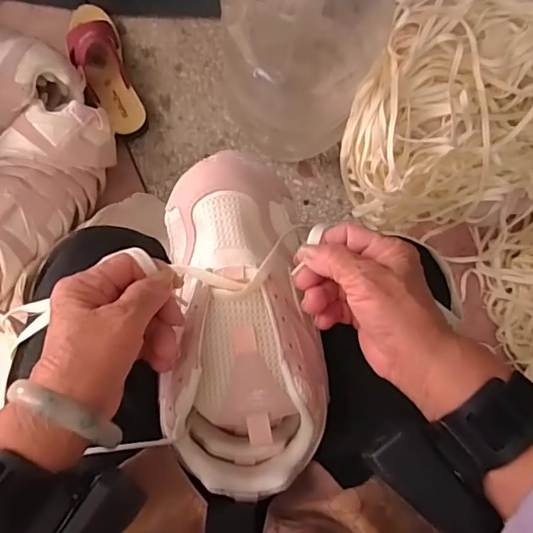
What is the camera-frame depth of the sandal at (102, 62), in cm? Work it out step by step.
Edge pixels: (79, 5), (126, 136)
True size across the line of sight ≈ 22.1 cm
Apparent size = √((126 - 79)² + (136 - 5)²) = 139 px
Focal length ≈ 490 px
Distance = focal length · true size / apparent size = 490 · 22.1 / 139 = 77.9 cm
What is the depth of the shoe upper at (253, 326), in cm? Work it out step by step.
Edge pixels: (246, 157), (235, 500)
True size across the line of sight ≈ 24.9 cm
Apparent size = √((246 - 235)² + (500 - 157)²) = 343 px
Distance = focal length · true size / apparent size = 490 · 24.9 / 343 = 35.6 cm
